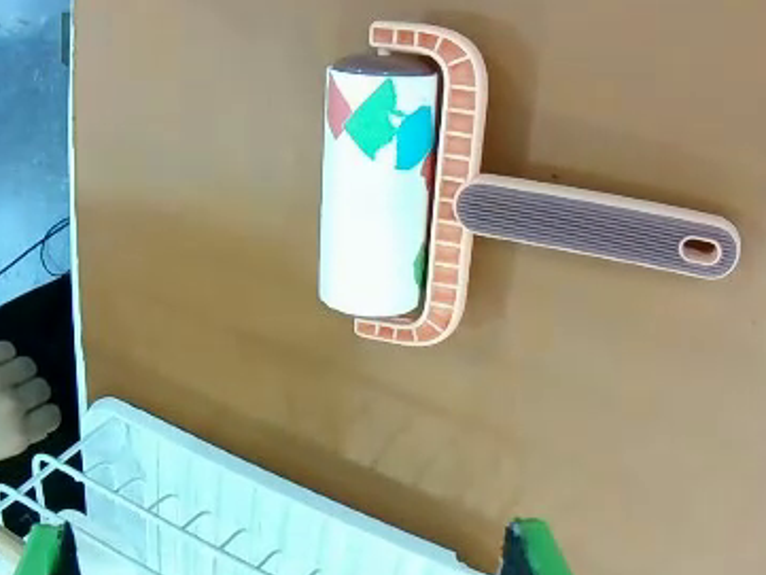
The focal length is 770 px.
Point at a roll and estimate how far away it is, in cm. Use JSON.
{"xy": [380, 94], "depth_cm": 28.3}
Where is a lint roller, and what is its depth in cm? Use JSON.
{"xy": [616, 228], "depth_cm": 28.3}
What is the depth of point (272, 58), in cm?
35.1
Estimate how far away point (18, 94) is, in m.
1.30
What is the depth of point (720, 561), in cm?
33.5
